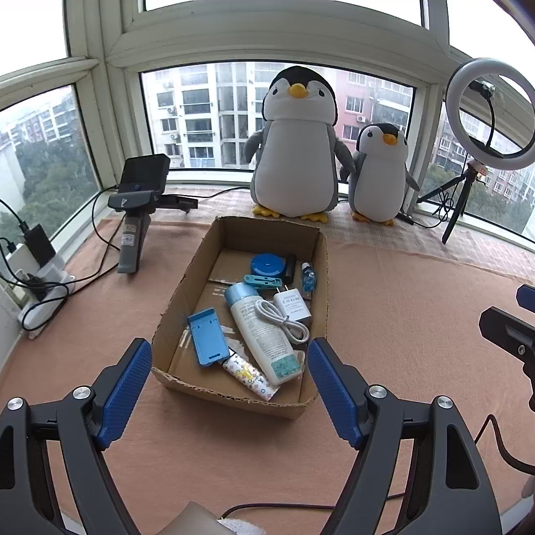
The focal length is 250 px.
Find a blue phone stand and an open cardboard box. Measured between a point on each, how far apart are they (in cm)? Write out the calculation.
Blue phone stand: pixel (208, 336), depth ≈ 29.1 cm
Open cardboard box: pixel (173, 305), depth ≈ 27.9 cm
Gap in the image plane ≈ 5.4 cm
Depth gap = 29.1 - 27.9 = 1.2 cm
Total distance = √(gap in the image plane² + depth gap²) = √(5.4² + 1.2²) = 5.5 cm
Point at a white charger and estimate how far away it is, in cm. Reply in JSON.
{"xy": [293, 307], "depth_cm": 30.4}
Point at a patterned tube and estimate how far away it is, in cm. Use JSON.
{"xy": [247, 375], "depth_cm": 25.4}
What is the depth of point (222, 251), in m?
0.41
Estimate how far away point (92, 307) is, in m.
0.35
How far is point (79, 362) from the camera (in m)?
0.28
